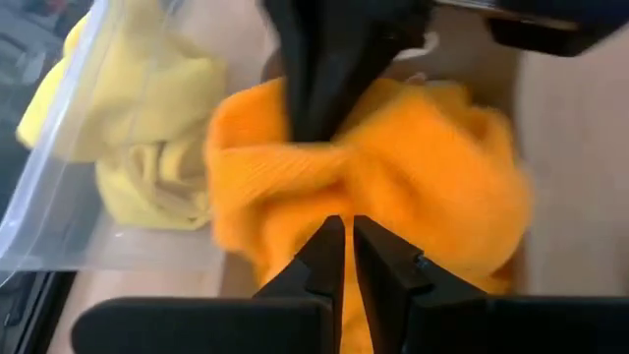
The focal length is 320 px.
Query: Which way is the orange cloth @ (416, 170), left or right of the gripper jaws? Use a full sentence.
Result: Relative to the gripper, the orange cloth is on the right.
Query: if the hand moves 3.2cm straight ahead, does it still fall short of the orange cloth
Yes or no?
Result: No
